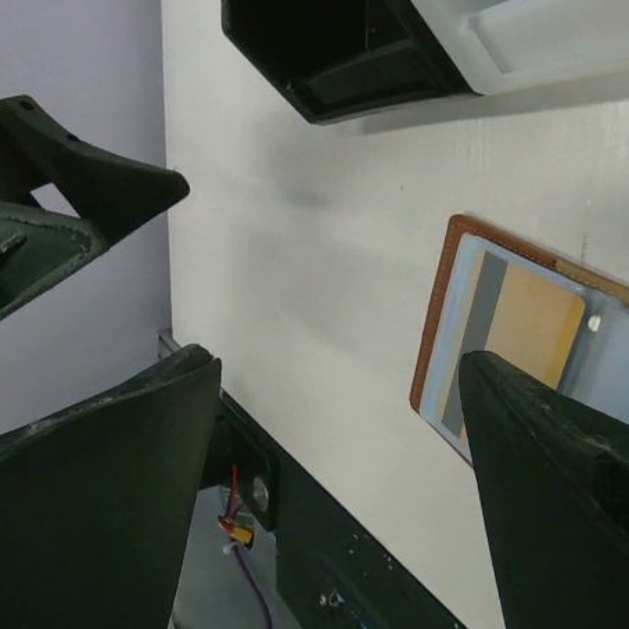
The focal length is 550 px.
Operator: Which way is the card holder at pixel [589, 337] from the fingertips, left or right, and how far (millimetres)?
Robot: Right 85mm
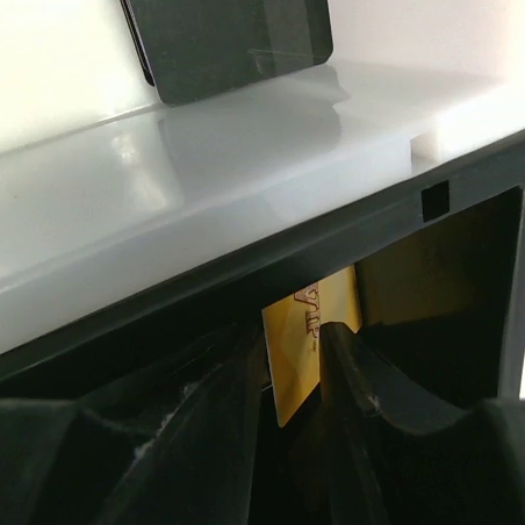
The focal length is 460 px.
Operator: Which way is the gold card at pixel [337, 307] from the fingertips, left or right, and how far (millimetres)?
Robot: Right 18mm
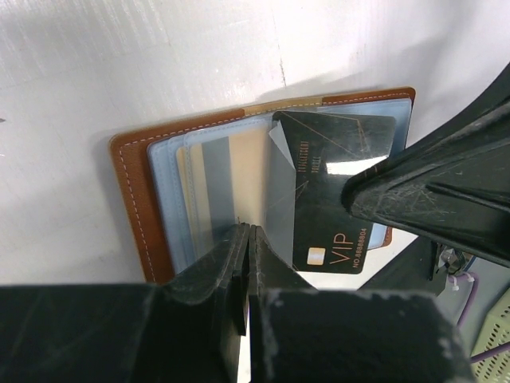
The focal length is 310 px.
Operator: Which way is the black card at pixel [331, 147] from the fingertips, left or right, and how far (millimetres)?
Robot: Right 38mm
